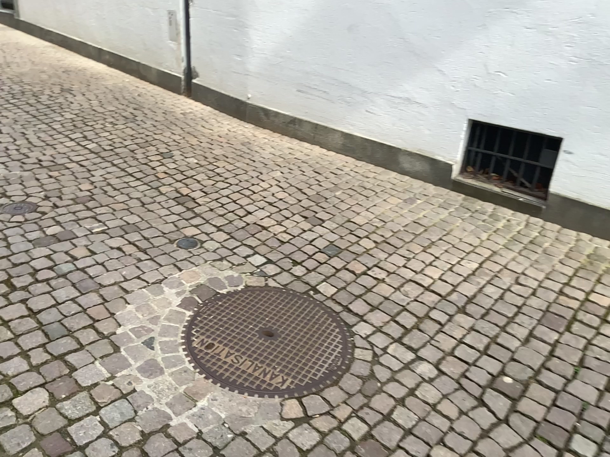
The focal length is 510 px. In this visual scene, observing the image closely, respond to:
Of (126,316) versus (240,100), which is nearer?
(126,316)

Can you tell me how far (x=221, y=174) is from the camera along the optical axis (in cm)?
367

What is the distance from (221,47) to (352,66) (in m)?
1.52

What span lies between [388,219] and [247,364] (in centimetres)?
152

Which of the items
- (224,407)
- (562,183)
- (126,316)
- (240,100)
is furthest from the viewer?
(240,100)

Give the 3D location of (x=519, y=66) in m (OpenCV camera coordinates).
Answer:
(1.34, -0.99, 3.09)

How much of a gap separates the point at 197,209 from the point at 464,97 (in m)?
1.89

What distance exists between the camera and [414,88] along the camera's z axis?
141 inches

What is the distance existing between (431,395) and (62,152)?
10.4 feet

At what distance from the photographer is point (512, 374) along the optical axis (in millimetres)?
2094

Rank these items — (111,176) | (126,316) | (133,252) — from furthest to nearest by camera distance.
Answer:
(111,176) → (133,252) → (126,316)

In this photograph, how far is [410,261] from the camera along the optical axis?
9.18ft

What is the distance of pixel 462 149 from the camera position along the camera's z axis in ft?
11.4

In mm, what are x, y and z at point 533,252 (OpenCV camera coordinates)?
(1339, 135, 2906)

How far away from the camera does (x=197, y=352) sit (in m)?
2.05

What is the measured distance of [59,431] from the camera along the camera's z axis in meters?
1.62

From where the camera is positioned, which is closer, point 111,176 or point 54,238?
point 54,238

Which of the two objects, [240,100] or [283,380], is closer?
[283,380]

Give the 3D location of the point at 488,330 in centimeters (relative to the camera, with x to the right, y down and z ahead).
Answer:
(86, 47, 232)

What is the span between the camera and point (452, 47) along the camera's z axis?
10.9ft

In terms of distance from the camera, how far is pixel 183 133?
4375 millimetres

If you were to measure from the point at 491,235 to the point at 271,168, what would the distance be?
1620mm

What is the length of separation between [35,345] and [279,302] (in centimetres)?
103
